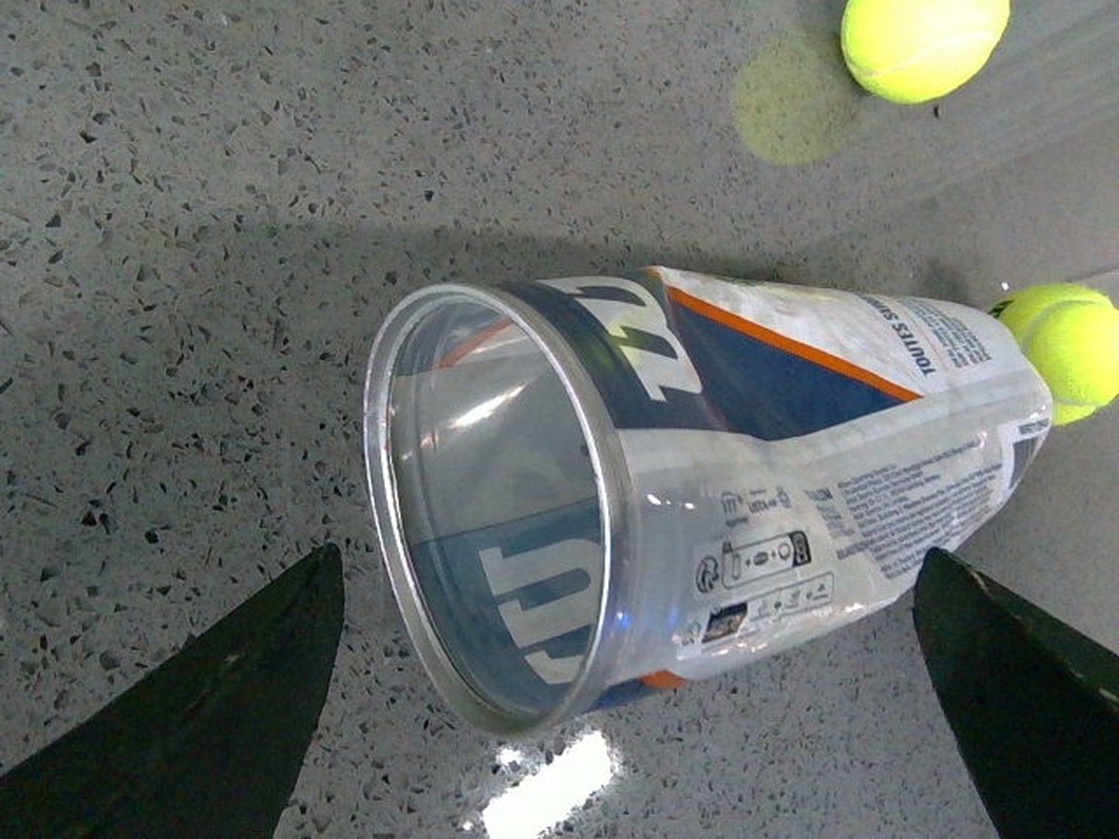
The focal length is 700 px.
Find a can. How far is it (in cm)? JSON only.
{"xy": [647, 479], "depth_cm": 10.6}
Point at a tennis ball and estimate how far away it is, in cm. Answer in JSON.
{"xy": [911, 51], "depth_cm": 29.5}
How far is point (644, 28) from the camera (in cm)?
23.9
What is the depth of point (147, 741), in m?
0.06
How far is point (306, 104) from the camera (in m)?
0.16
